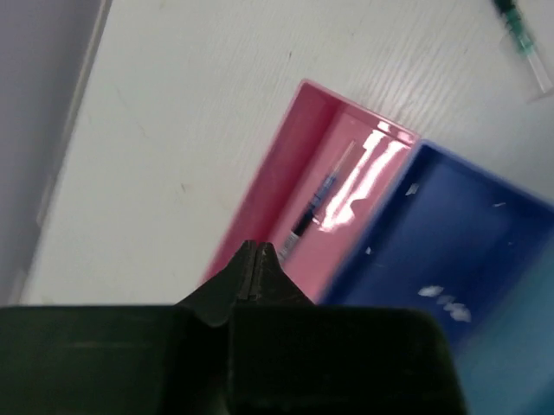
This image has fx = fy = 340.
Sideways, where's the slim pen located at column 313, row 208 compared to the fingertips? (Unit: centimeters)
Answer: About 3.9 cm right.
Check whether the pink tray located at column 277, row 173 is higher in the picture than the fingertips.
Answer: Yes.
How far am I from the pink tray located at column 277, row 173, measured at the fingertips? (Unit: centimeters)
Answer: Roughly 9.9 cm.
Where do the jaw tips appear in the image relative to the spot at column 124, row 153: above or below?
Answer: The jaw tips appear below the spot at column 124, row 153 in the image.
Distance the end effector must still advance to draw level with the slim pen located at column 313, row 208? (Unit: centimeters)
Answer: I'd say 8.8 cm.
